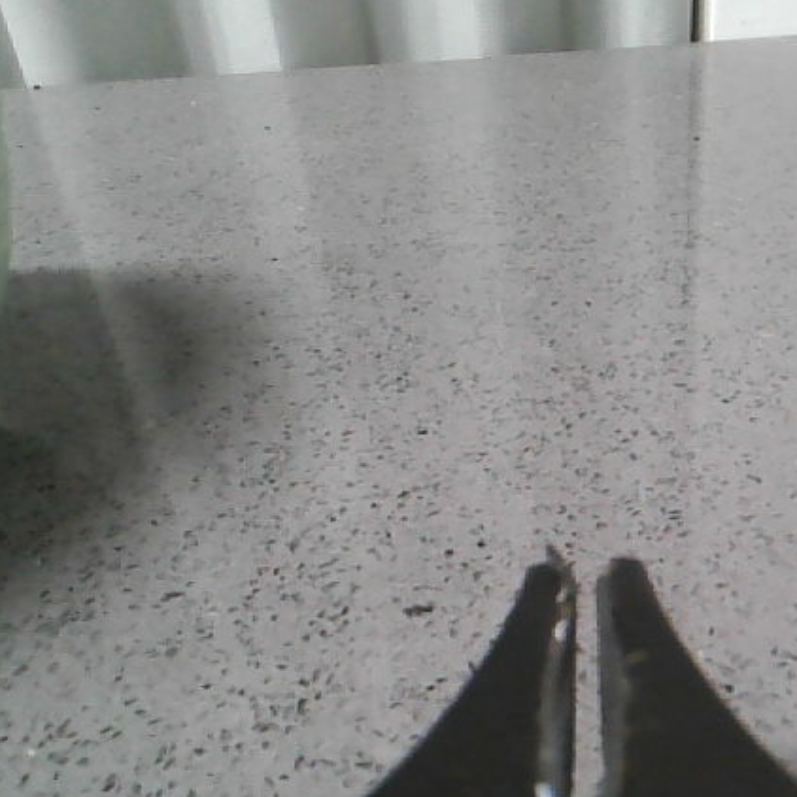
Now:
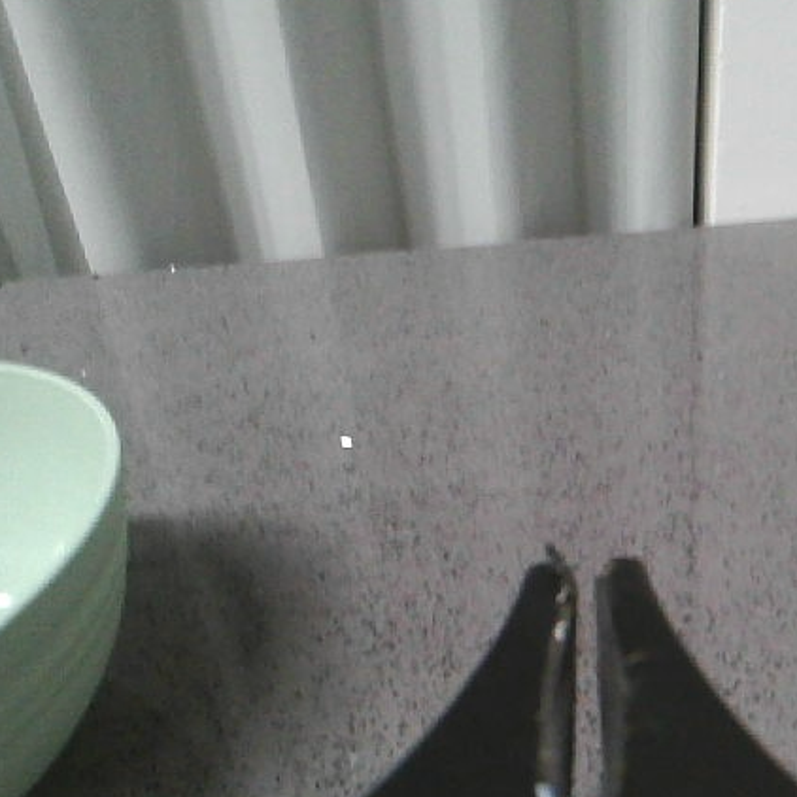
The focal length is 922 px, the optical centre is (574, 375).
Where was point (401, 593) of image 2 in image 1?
[353, 326]
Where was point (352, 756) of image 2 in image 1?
[286, 459]
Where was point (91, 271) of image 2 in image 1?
[29, 84]
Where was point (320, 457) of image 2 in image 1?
[268, 220]
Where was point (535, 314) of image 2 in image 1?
[515, 111]
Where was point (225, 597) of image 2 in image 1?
[150, 330]
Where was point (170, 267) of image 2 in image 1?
[116, 80]
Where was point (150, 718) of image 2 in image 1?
[50, 429]
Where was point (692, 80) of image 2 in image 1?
out of view
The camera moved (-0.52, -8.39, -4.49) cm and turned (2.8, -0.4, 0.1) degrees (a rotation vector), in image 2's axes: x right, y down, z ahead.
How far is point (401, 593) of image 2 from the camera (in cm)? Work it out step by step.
In image 1: (353, 326)
Lens distortion: small
Without the rotation = (353, 326) rotated by (-2.8, 0.4, -0.1) degrees = (360, 372)
Disparity in y = 372 - 593 = -221 px
Pixels from centre = 372 - 375 = -3 px
Depth = (focal length * move down - pixels from centre * move ahead) / disparity = (922 * (-8.39) - (-3) * (-4.49)) / (-221) = (-7735.58 - 13.47) / (-221) = -7749.05 / (-221) = 35.1 cm
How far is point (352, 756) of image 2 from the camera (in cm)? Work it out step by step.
In image 1: (286, 459)
Lens distortion: small
Without the rotation = (286, 459) rotated by (-2.8, 0.4, -0.1) degrees = (292, 505)
Disparity in y = 505 - 756 = -251 px
Pixels from centre = 505 - 375 = 130 px
Depth = (focal length * move down - pixels from centre * move ahead) / disparity = (922 * (-8.39) - 130 * (-4.49)) / (-251) = (-7735.58 - (-583.7)) / (-251) = -7151.88 / (-251) = 28.5 cm
